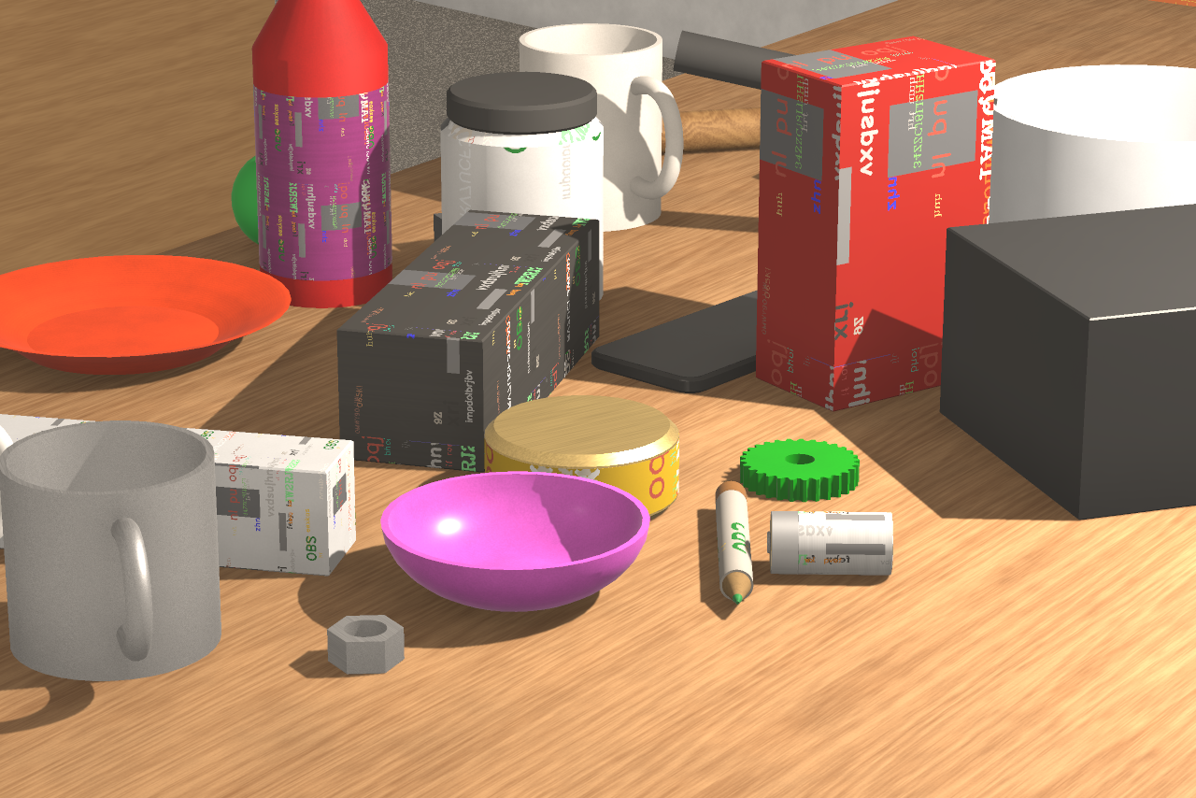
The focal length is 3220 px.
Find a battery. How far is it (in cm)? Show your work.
Position in the image: (831, 543)
Edge pixels: (767, 542), (892, 543)
Apparent size = √((892 - 767)² + (543 - 542)²) = 125 px
Real size ≈ 5.1 cm
Distance from the camera = focal length · real size / apparent size = 3220 · 5.1 / 125 = 131.4 cm
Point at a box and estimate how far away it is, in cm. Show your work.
Position in the image: (865, 212)
Edge pixels: (872, 402), (878, 42)
Apparent size = √((878 - 872)² + (402 - 42)²) = 360 px
Real size ≈ 17.2 cm
Distance from the camera = focal length · real size / apparent size = 3220 · 17.2 / 360 = 153.8 cm
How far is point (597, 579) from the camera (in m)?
1.277
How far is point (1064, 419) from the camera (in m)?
1.395
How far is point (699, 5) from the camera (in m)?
5.618
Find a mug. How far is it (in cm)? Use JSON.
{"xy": [110, 549], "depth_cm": 121.6}
